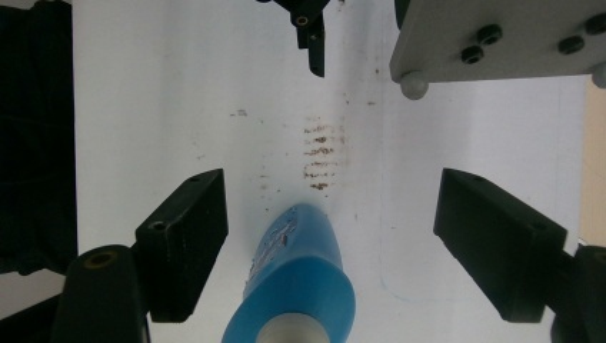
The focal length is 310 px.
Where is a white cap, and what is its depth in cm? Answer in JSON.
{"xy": [290, 327], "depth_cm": 12.5}
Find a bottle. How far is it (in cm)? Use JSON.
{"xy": [297, 307], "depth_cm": 13.9}
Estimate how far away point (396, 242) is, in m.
0.310
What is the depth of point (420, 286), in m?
0.313
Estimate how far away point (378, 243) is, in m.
0.310
